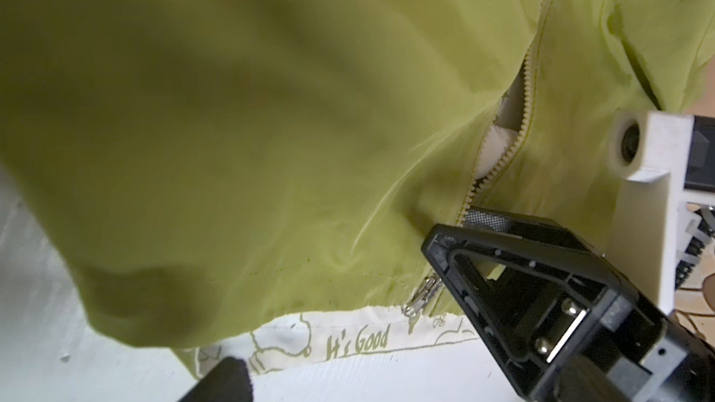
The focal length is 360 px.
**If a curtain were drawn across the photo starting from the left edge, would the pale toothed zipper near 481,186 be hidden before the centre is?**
no

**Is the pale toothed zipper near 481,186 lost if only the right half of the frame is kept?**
no

